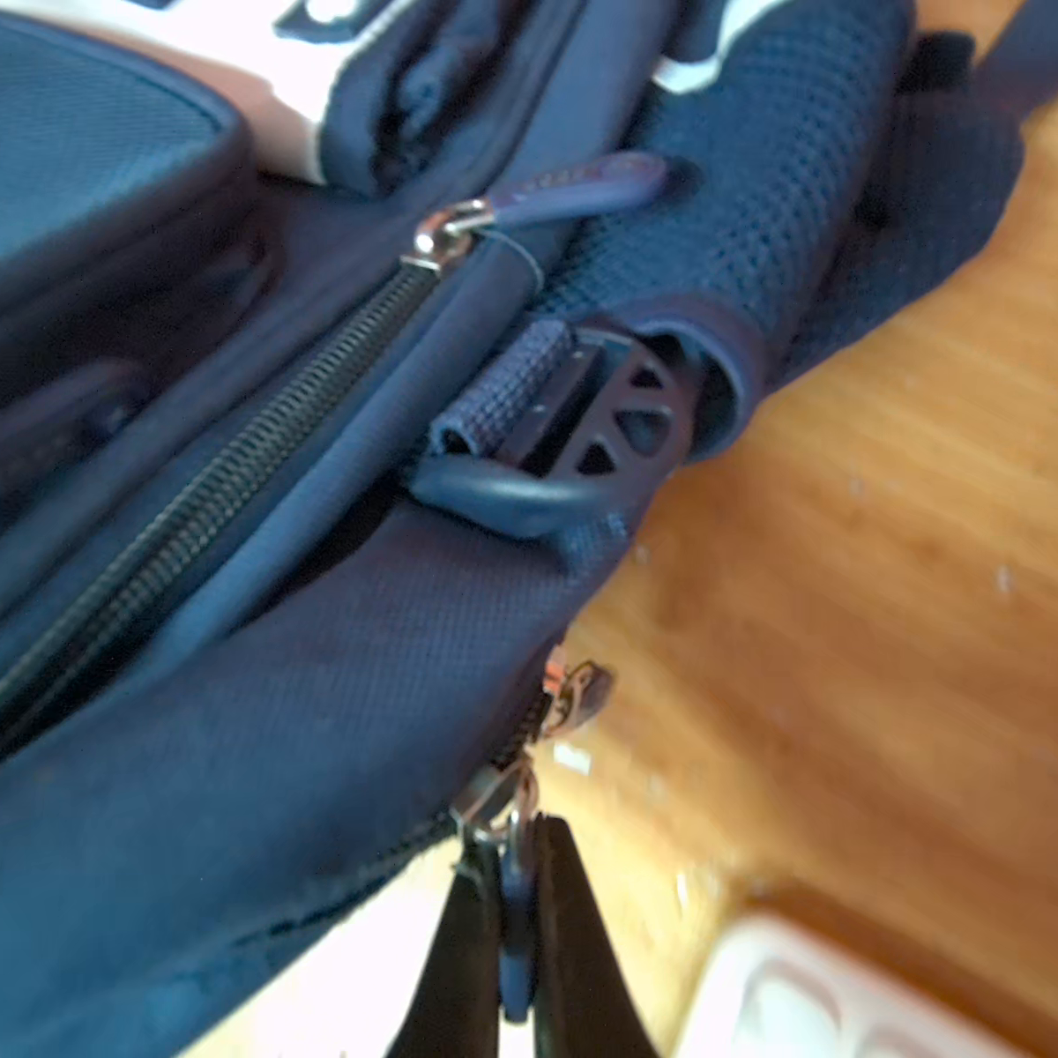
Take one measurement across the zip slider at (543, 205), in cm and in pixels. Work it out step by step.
Physical span ≈ 4.8 cm
Edge pixels: (413, 249), (666, 165)
Span in the image = √((666 − 413)² + (249 − 165)²) = 267 px
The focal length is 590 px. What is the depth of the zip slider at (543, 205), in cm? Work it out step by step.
Distance from the camera = focal length × physical span / span in the image = 590 × 4.8 / 267 = 10.6 cm
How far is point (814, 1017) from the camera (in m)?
0.117
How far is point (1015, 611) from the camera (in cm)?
13.8
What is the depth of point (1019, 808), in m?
0.130
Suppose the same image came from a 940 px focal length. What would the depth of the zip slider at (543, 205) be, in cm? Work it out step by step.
Distance from the camera = focal length × physical span / span in the image = 940 × 4.8 / 267 = 16.9 cm
